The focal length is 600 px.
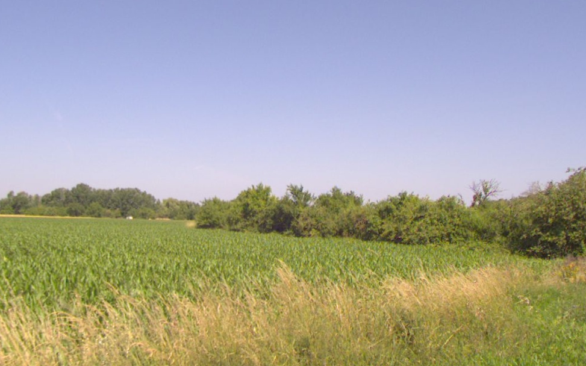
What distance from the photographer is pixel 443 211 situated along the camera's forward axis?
57.1m

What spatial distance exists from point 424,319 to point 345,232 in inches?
2415

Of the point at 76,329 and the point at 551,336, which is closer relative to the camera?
the point at 551,336

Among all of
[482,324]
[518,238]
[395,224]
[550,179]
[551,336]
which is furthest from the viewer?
[395,224]

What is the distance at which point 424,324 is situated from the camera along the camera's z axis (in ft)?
22.2

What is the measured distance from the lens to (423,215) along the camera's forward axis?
58698 millimetres

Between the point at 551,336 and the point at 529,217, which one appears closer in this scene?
the point at 551,336

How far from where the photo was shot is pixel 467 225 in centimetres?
5549

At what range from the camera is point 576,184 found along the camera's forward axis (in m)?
45.7

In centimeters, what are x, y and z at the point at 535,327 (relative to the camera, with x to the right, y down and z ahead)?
(303, 176, 764)

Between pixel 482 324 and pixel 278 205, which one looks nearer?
pixel 482 324

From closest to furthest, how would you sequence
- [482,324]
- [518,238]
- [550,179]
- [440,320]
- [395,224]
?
[440,320] → [482,324] → [550,179] → [518,238] → [395,224]

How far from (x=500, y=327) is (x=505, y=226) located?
4963 cm

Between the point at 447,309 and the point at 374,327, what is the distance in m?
0.92

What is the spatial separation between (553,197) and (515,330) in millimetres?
43219

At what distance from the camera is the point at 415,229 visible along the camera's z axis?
2252 inches

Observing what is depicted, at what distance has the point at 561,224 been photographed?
150 ft

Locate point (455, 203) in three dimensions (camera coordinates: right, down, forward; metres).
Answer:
(15.13, 1.98, 57.46)

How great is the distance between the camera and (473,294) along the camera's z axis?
311 inches

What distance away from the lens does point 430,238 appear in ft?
183

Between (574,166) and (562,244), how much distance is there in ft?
24.8

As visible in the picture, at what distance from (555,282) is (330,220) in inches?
2313

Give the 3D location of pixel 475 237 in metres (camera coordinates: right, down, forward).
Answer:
(16.17, 4.78, 54.51)
